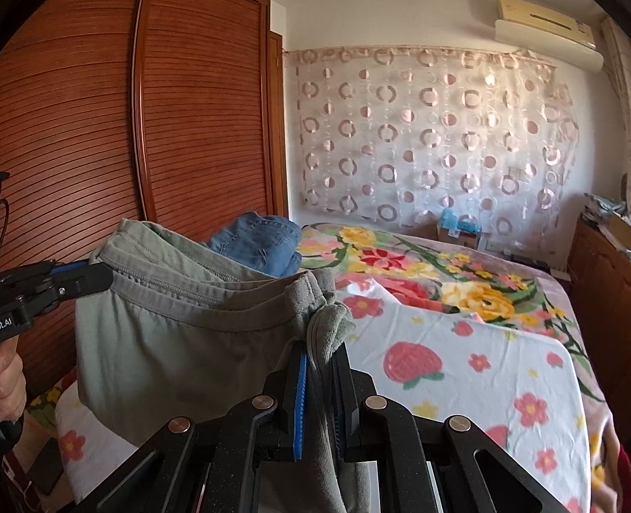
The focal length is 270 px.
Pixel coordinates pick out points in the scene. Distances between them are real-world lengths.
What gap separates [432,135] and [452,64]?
582 mm

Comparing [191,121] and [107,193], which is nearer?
[107,193]

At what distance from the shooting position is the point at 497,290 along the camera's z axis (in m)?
0.989

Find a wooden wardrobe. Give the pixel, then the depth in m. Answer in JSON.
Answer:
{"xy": [121, 147], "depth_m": 0.650}

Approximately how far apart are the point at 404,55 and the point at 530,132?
1012mm

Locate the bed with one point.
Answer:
(474,363)

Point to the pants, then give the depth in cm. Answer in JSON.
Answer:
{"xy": [178, 346], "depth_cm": 16.0}

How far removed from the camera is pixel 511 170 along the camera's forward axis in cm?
152.8

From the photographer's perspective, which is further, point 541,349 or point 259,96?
point 259,96

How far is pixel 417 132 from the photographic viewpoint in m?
1.755

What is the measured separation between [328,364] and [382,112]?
2.076 metres

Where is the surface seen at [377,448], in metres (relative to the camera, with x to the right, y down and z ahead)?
(0.017, 0.050, 0.061)

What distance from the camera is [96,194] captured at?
0.611 m

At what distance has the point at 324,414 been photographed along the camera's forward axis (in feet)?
0.296

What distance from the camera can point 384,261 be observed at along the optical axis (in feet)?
3.899

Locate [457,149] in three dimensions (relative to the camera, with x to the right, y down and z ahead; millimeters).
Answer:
(972, -765, 1674)

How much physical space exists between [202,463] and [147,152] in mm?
926

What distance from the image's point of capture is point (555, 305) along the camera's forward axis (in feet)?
2.858

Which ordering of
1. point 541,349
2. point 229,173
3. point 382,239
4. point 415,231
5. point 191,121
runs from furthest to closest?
point 415,231 → point 382,239 → point 229,173 → point 191,121 → point 541,349

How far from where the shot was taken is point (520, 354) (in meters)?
0.273
